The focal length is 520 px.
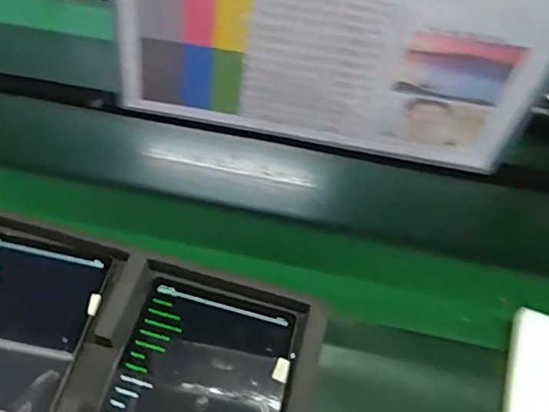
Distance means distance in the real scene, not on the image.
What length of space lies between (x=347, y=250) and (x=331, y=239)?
26mm

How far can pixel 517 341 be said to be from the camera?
0.618m

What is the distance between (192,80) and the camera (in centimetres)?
41.9

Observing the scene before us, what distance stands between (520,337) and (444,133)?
0.310 m

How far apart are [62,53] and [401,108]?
2.949 feet

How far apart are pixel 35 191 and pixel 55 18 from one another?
53.5 centimetres

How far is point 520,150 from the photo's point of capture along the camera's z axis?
3.105 ft

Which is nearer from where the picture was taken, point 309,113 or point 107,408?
point 309,113

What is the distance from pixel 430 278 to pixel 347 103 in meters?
0.358

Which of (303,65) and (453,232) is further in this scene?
(453,232)

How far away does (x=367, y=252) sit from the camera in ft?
2.329

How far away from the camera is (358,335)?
1.954 feet

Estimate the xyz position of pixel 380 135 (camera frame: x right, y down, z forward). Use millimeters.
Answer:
(81, -55, 440)

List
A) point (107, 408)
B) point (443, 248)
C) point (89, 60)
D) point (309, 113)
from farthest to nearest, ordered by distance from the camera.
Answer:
point (89, 60) > point (443, 248) > point (107, 408) > point (309, 113)

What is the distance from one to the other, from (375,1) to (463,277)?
45.1 centimetres

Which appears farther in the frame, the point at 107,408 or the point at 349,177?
the point at 349,177

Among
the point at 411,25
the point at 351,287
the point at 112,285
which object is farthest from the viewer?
the point at 351,287

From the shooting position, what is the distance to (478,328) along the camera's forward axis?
2.135 ft

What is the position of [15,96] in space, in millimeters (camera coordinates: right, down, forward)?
(-432, -182, 826)

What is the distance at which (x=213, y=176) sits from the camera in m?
0.756

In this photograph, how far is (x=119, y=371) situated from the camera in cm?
50.0

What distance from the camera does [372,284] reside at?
26.38 inches

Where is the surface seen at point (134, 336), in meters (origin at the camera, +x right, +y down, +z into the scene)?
(-0.148, 0.137, 0.527)
